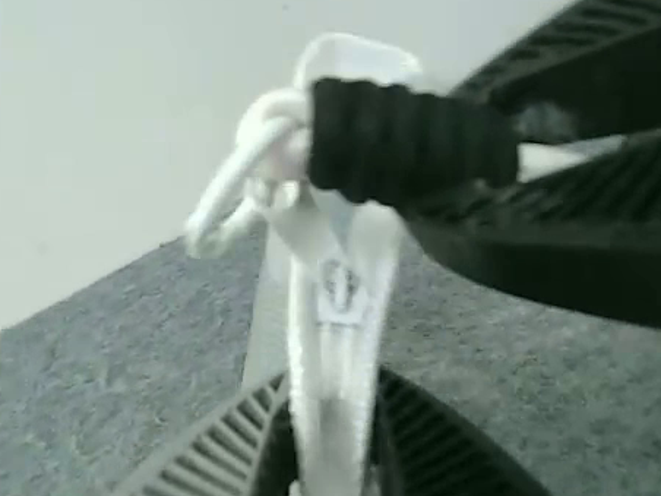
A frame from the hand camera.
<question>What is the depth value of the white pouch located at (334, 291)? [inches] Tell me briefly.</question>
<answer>Estimated at 4.9 inches.</answer>
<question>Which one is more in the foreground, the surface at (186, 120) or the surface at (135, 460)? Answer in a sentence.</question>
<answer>The surface at (135, 460) is closer to the camera.</answer>
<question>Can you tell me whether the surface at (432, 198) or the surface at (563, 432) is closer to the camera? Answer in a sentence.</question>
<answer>The surface at (432, 198) is the nearer one.</answer>
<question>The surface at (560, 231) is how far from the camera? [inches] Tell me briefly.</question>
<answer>Maybe 3.2 inches.</answer>
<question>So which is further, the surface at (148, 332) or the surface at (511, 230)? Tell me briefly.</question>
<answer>The surface at (148, 332), by depth.</answer>
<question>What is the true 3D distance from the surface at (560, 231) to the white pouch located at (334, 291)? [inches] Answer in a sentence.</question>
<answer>That's roughly 2.1 inches.</answer>
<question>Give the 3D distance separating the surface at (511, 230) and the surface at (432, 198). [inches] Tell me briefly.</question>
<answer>Around 0.7 inches.</answer>
